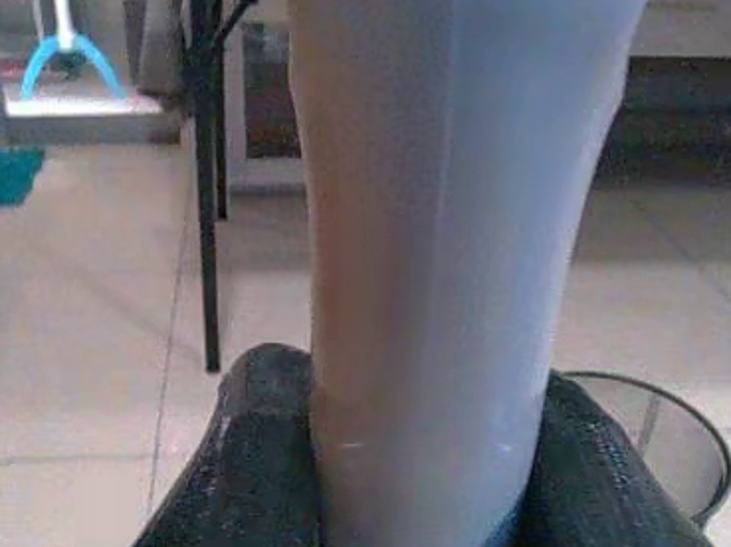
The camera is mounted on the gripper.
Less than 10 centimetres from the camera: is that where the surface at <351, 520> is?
Yes

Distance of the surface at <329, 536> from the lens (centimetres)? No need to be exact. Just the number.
7

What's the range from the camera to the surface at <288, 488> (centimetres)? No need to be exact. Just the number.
7

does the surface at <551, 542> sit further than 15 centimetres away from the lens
No

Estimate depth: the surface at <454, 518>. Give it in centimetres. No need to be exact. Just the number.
7

